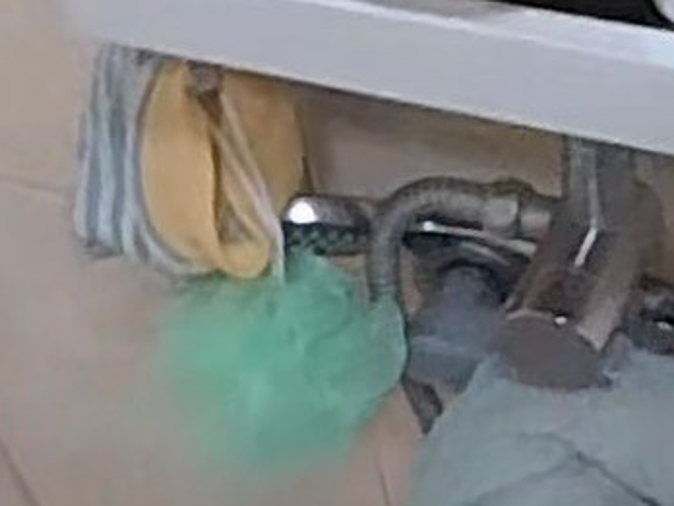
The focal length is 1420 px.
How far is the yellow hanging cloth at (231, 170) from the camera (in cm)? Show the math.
Endpoints: (221, 70), (221, 277)
True span: about 7.3 cm
Span in the image = 277 - 70 = 207 px
Depth = focal length * true span / span in the image = 1420 * 7.3 / 207 = 50.1 cm
